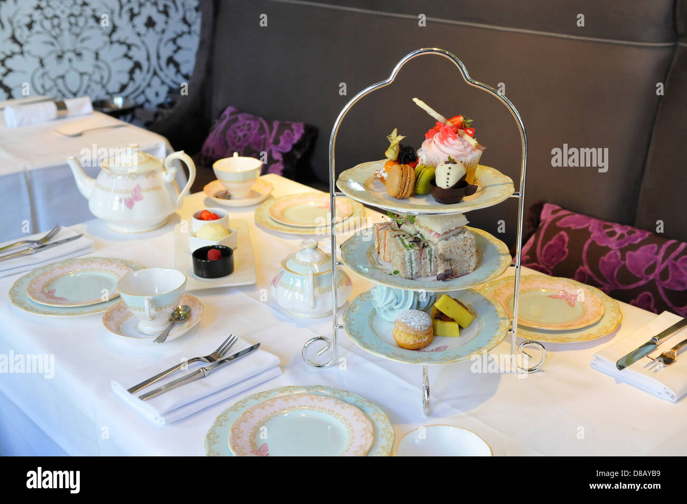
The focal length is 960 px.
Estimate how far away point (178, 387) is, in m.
1.144
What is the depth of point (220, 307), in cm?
136.9
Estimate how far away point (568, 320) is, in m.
1.307
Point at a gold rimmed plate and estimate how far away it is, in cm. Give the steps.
Location: (386, 276)
Edges: (343, 262), (508, 265)
Size in the image = √((508 − 343)² + (265 − 262)²) = 165 px
Physical size ≈ 20.0 cm
Depth = focal length × physical size ÷ size in the image = 960 × 20.0 ÷ 165 = 116.4 cm
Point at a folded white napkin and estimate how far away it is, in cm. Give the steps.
Location: (198, 387)
Edges: (123, 400), (278, 363)
Size in the image = √((278 − 123)² + (400 − 363)²) = 159 px
Physical size ≈ 19.1 cm
Depth = focal length × physical size ÷ size in the image = 960 × 19.1 ÷ 159 = 115.3 cm
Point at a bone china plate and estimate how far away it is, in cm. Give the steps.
Location: (323, 391)
Edges: (214, 419), (386, 415)
Size in the image = √((386 − 214)² + (419 − 415)²) = 172 px
Physical size ≈ 19.7 cm
Depth = focal length × physical size ÷ size in the image = 960 × 19.7 ÷ 172 = 110.0 cm
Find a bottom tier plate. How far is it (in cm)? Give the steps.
Location: (441, 345)
Edges: (346, 331), (507, 330)
Size in the image = √((507 − 346)² + (331 − 330)²) = 161 px
Physical size ≈ 19.4 cm
Depth = focal length × physical size ÷ size in the image = 960 × 19.4 ÷ 161 = 115.7 cm
